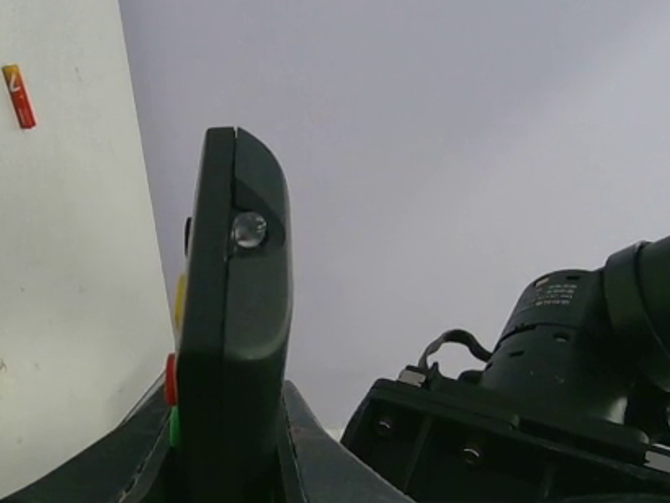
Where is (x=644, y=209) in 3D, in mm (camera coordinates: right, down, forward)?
(374, -48, 836)

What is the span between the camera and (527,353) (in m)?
0.26

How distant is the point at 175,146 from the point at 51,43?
0.924 feet

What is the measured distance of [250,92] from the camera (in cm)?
80.0

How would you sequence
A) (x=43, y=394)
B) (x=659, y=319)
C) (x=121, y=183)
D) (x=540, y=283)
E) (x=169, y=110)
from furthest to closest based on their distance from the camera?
(x=169, y=110)
(x=121, y=183)
(x=43, y=394)
(x=540, y=283)
(x=659, y=319)

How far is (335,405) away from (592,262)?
1.213ft

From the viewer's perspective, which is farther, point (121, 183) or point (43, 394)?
point (121, 183)

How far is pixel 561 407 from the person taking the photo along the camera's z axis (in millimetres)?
232

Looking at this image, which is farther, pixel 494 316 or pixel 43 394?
pixel 494 316

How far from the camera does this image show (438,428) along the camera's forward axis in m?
0.21

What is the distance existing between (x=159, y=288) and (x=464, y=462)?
0.60m

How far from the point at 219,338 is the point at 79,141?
0.53 metres

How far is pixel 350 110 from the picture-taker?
2.643 ft

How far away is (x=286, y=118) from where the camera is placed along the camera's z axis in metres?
0.80

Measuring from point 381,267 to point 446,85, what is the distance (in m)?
0.23

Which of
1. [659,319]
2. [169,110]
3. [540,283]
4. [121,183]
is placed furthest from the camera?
[169,110]

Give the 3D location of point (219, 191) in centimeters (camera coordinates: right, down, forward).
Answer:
(-1.7, -0.9, 9.7)

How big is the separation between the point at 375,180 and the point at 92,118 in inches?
13.91

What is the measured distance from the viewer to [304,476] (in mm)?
84

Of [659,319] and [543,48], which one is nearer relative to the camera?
[659,319]

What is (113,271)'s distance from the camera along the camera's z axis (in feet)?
1.96

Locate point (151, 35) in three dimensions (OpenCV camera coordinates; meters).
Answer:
(-0.225, -0.264, 0.789)

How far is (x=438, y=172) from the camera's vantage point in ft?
2.68
